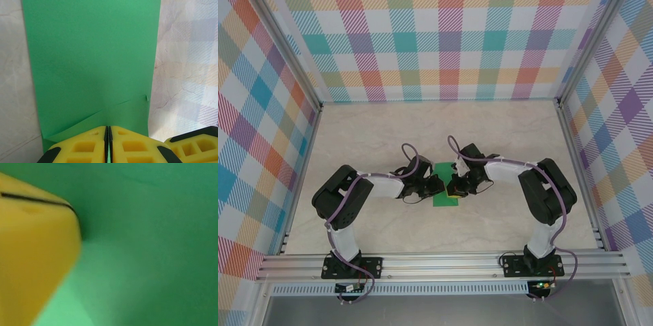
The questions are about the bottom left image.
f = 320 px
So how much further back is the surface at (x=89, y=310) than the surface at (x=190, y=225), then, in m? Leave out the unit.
0.029
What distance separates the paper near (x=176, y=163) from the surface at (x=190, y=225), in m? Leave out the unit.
0.015
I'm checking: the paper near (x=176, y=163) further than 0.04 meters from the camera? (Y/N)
Y.
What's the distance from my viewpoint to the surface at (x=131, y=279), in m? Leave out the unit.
0.093
